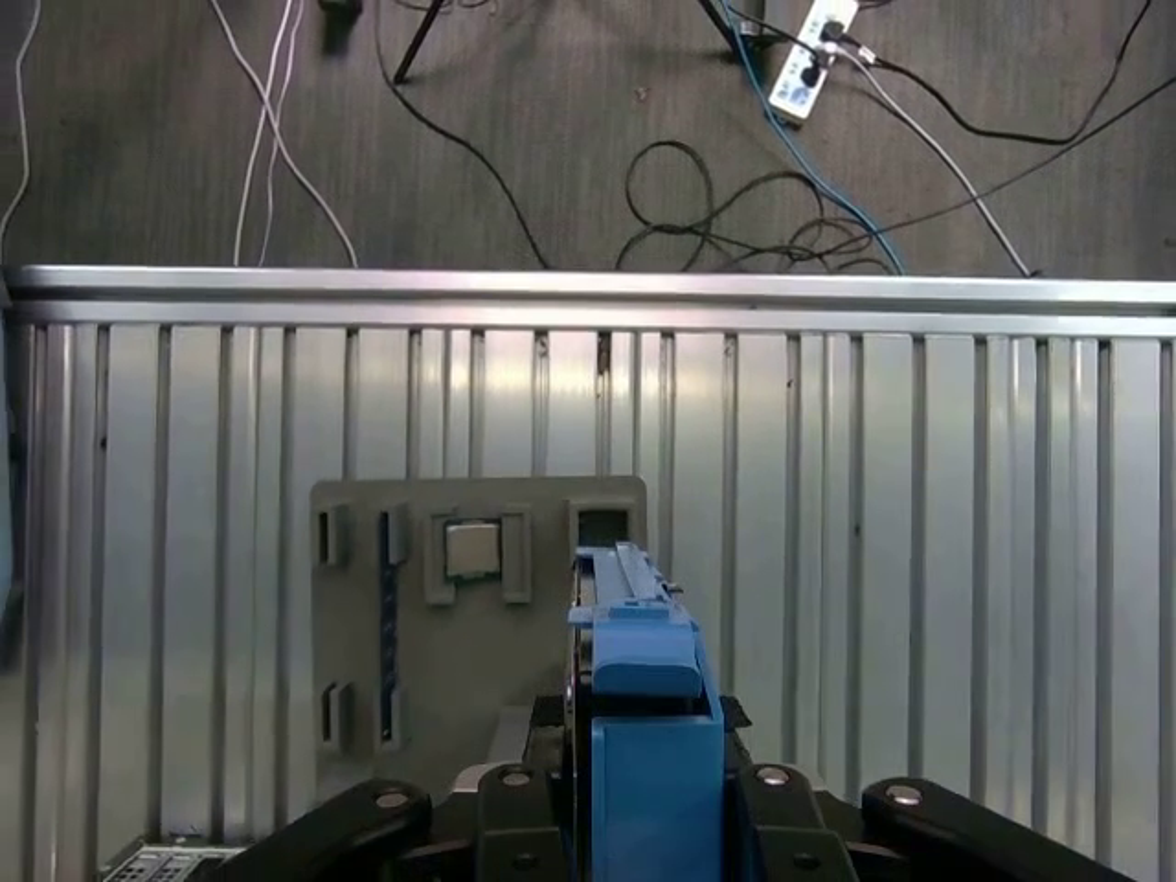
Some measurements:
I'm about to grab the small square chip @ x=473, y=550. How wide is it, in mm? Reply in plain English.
The real-world width of the small square chip @ x=473, y=550 is close to 32 millimetres.

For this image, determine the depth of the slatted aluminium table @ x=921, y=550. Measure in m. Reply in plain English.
In this image, the depth of the slatted aluminium table @ x=921, y=550 is roughly 0.461 metres.

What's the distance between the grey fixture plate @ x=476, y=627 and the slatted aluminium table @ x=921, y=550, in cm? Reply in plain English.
The distance from the grey fixture plate @ x=476, y=627 to the slatted aluminium table @ x=921, y=550 is 28.4 centimetres.

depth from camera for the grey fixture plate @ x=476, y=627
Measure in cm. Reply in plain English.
The grey fixture plate @ x=476, y=627 sits 44.9 centimetres from the camera.

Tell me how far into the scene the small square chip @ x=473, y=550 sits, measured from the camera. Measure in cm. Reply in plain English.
In camera coordinates, the small square chip @ x=473, y=550 has a depth of 44.1 centimetres.

